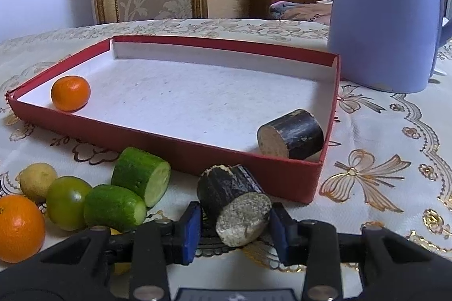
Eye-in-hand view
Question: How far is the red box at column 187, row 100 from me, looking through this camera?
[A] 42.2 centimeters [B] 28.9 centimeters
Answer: B

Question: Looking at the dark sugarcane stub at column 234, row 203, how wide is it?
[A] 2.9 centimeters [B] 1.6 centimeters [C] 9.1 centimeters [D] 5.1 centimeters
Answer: A

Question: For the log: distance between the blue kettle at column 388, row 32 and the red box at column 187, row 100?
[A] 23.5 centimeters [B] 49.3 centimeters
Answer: A

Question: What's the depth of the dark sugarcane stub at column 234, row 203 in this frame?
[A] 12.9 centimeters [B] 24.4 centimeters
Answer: A

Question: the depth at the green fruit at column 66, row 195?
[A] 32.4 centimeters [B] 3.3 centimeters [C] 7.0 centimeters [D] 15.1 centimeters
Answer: D

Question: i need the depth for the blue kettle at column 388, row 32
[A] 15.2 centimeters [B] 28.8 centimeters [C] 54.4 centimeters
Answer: B

